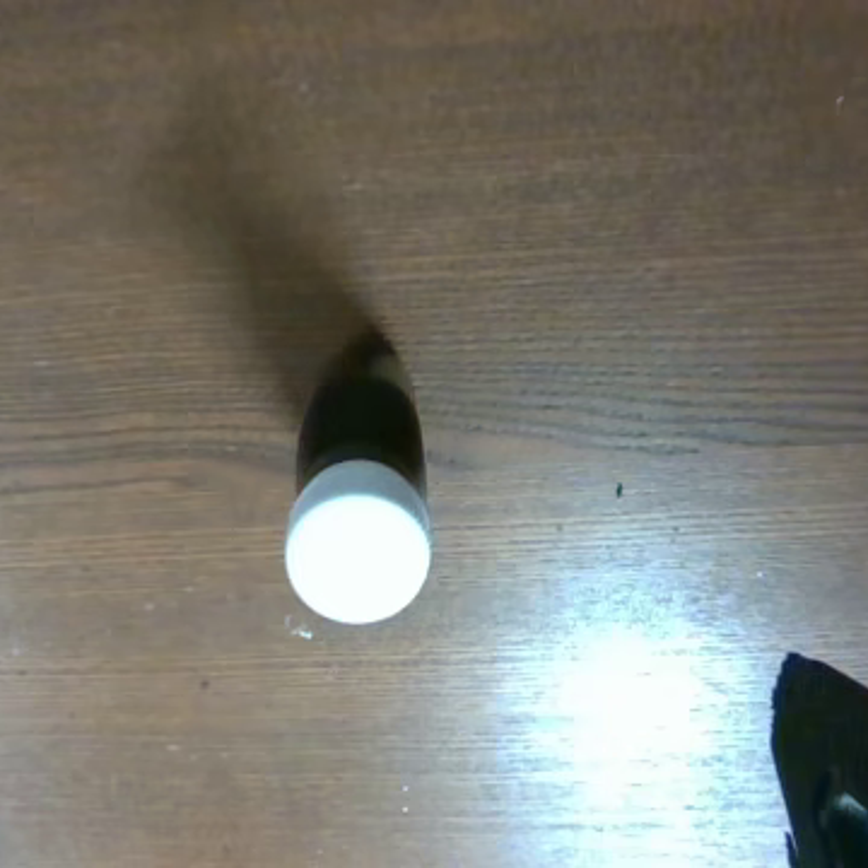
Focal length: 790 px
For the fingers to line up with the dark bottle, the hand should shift 5 mm to the right.
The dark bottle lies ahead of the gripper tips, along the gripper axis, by 58 mm.
